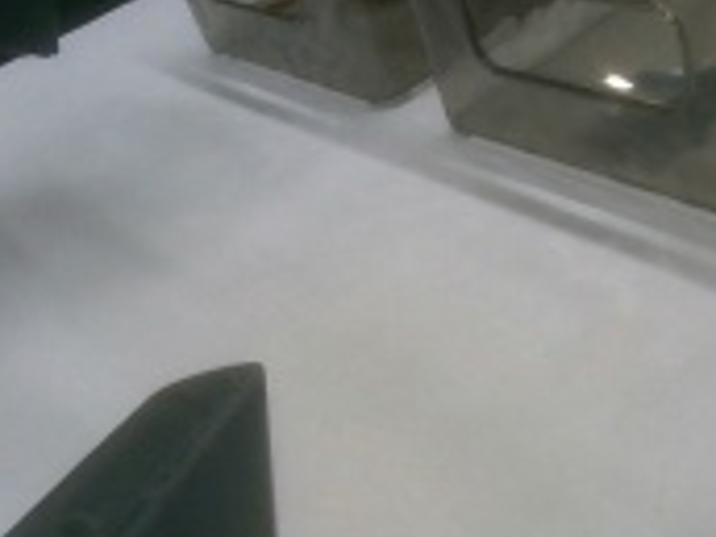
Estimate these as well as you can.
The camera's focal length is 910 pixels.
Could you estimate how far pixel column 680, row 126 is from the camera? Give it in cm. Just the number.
23.7
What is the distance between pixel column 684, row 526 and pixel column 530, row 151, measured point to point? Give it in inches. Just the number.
6.1
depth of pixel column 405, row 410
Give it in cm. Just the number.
22.9
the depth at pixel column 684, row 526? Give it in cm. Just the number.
17.5
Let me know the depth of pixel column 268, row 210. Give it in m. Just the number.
0.331
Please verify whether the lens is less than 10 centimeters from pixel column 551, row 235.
no
